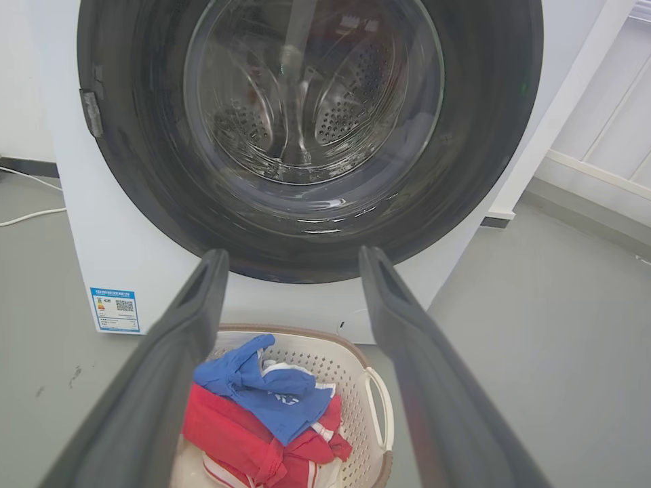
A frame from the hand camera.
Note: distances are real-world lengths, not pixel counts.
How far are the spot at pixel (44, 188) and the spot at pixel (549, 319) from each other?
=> 150.9 cm
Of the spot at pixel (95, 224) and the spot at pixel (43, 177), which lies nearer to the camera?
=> the spot at pixel (95, 224)
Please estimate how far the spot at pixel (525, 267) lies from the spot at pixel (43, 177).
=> 158.2 cm
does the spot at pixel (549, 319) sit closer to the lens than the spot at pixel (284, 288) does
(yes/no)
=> no
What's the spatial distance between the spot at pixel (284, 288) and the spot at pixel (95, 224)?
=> 29.5 cm
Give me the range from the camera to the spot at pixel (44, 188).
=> 91.7 cm
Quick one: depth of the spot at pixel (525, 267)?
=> 116.4 cm
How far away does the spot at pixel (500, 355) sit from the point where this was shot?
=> 81.7 cm
